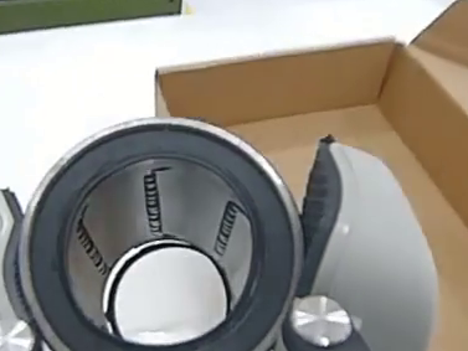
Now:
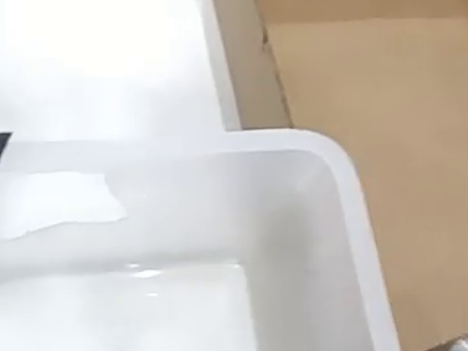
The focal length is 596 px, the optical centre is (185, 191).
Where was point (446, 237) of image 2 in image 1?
hidden
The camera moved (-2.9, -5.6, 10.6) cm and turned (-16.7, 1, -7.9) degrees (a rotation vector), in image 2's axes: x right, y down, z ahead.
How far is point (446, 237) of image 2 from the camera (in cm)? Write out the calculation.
In image 1: hidden, so can't triangulate
Depth by eye ≈ 29.6 cm
